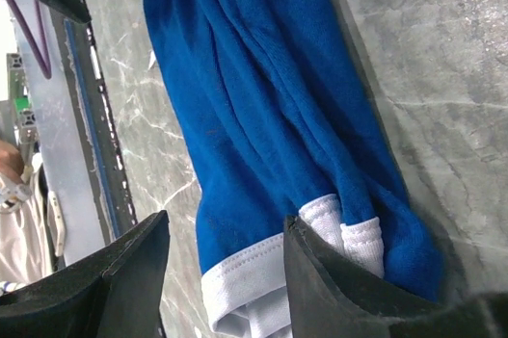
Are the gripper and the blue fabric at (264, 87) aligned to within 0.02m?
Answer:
No.
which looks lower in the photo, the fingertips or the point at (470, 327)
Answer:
The point at (470, 327).
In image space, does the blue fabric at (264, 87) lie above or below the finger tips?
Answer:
Above.
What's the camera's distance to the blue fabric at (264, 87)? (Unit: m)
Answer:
Around 0.136m.
